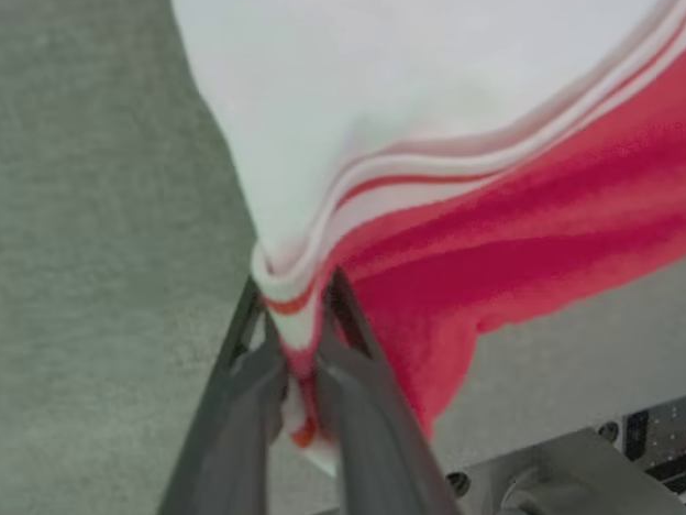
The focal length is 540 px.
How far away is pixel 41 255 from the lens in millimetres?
110

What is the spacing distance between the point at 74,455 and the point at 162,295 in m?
0.053

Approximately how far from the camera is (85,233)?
0.109 m

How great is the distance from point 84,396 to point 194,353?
0.095 ft

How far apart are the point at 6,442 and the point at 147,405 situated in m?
0.036

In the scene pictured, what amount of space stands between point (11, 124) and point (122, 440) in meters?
0.083

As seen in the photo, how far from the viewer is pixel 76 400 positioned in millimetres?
129

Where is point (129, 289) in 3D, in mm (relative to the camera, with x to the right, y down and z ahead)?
(-47, 7, 117)

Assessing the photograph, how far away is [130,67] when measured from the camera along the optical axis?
96 millimetres

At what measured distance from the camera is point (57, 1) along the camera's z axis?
3.51 inches

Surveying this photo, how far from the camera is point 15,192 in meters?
0.103

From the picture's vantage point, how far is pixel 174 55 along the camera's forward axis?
0.316 ft

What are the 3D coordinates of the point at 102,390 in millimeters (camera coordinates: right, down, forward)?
(-57, 32, 129)

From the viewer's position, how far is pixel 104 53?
3.71 inches

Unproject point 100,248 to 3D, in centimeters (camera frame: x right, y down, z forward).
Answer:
(-5.1, -0.2, 11.1)

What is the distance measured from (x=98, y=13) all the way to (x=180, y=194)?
38 mm

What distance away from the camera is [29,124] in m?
0.097

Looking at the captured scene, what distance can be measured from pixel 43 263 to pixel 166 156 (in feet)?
0.118
